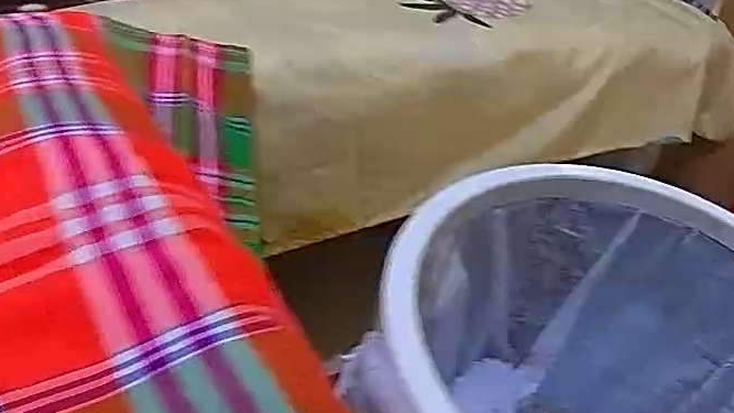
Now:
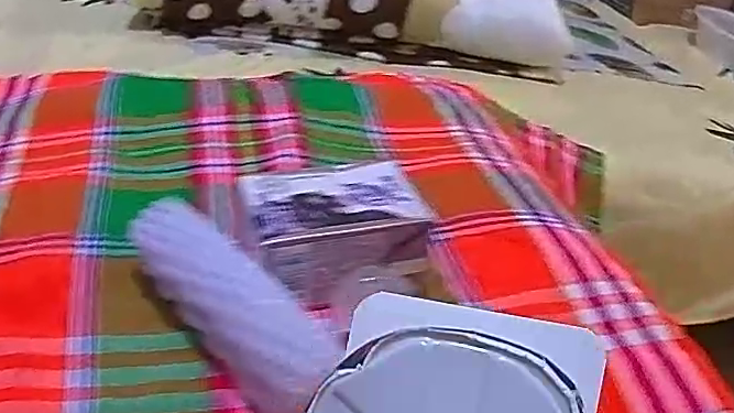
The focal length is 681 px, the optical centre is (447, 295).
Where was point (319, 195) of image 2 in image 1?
out of view
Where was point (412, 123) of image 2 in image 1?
out of view
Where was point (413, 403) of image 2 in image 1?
out of view
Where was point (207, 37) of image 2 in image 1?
out of view
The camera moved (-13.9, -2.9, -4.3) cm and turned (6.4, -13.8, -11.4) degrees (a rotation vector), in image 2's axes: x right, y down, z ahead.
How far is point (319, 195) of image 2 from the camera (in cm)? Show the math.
Same point in image 1: out of view, so can't triangulate
Estimated depth ≈ 27.2 cm
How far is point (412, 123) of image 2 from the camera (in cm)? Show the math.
Same point in image 1: out of view, so can't triangulate
Estimated depth ≈ 40.7 cm
